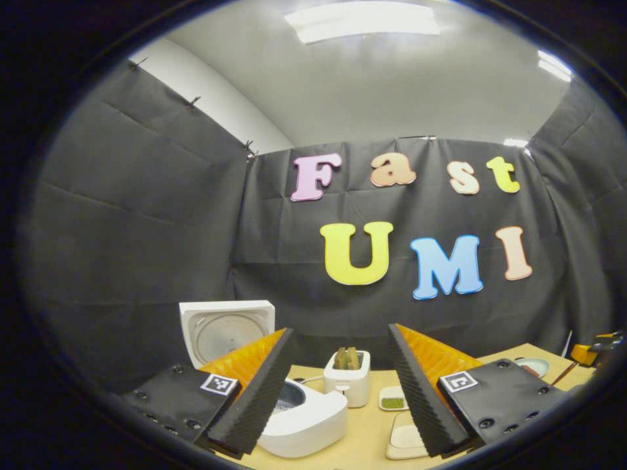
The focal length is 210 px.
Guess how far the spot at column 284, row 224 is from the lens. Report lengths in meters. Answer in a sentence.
Along the camera's viewing axis, the spot at column 284, row 224 is 1.165 meters out.
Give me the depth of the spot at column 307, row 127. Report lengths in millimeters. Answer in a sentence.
The spot at column 307, row 127 has a depth from the camera of 2932 millimeters.
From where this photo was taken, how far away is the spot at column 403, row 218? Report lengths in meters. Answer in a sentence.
Relative to the camera, the spot at column 403, row 218 sits at a depth of 0.951 meters.
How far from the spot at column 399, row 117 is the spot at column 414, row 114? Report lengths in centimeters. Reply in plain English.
Straight-line distance, the spot at column 414, row 114 to the spot at column 399, row 117: 22.2 centimeters.
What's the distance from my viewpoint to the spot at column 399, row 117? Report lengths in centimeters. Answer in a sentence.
From the viewpoint of this photo, the spot at column 399, row 117 is 222.3 centimeters away.
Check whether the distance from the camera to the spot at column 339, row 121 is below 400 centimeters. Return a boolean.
True
